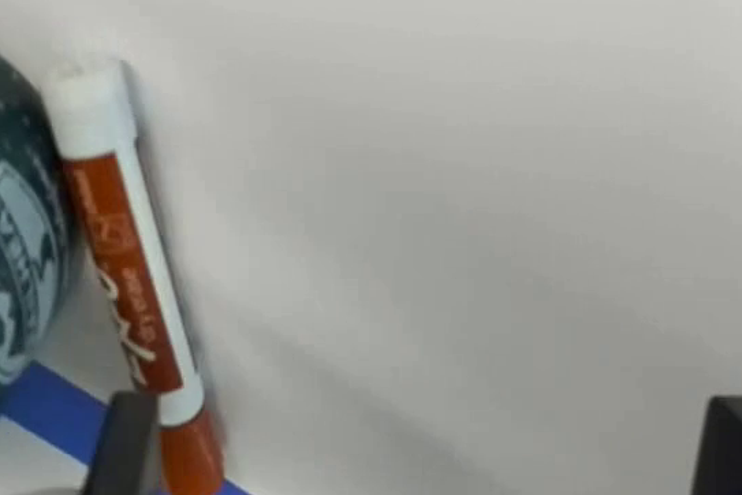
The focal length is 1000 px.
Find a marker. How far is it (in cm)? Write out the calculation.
Pixel: (90, 111)
Opposite edges: (104, 290), (170, 274)
Size in pixels = sqrt((170 - 104)^2 + (290 - 274)^2) = 68 px
True size ≈ 1.6 cm
Depth = focal length * true size / size in pixels = 1000 * 1.6 / 68 = 23.5 cm
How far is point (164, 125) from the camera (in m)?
0.230
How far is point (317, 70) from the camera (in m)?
0.217
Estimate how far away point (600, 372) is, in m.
0.243
